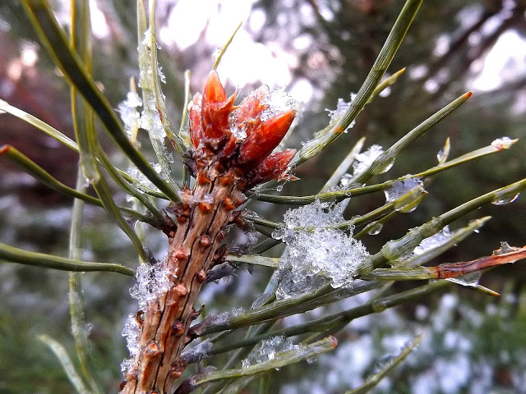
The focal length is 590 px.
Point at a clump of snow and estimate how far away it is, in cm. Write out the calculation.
Location: (316, 250)
Opposite edges: (300, 295), (332, 204)
Apparent size = √((332 − 300)² + (295 − 204)²) = 96 px
Actual size ≈ 1.1 cm
Depth = focal length × actual size ÷ apparent size = 590 × 1.1 ÷ 96 = 6.8 cm
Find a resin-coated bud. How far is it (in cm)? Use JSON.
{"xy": [265, 139], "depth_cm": 6.7}
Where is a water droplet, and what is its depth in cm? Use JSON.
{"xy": [405, 194], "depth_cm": 6.3}
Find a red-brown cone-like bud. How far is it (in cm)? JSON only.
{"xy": [215, 111], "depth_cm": 6.7}
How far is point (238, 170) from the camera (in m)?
0.07
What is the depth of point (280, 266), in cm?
7.0
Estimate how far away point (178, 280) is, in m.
0.07
